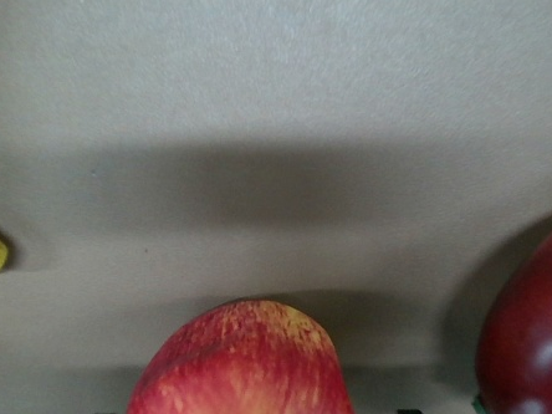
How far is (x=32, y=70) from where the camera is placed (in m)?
0.15

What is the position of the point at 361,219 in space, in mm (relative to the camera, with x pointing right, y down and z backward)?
(29, 4, -161)

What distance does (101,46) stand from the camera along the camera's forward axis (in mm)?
150

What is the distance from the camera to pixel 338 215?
16.1 cm

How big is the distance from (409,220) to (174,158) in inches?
3.15

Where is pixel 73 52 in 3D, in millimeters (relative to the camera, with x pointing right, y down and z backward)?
(-61, -47, -151)

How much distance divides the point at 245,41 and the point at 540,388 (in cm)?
13.1

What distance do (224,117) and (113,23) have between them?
0.04 m

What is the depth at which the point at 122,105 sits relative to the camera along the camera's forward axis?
154 millimetres

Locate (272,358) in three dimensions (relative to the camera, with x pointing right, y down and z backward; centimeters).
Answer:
(-0.1, 4.1, -12.9)

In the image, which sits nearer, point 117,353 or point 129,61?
point 129,61

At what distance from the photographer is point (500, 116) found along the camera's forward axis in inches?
6.00

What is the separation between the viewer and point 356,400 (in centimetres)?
17.7

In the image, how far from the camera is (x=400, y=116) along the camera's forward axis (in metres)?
0.15

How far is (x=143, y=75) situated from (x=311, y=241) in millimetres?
75

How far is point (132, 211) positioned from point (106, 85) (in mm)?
41

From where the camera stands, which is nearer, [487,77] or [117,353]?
[487,77]

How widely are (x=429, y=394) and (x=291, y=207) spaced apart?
0.294 ft

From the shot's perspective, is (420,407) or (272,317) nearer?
(272,317)

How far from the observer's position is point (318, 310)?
0.554 ft

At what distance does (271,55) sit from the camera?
0.492 ft
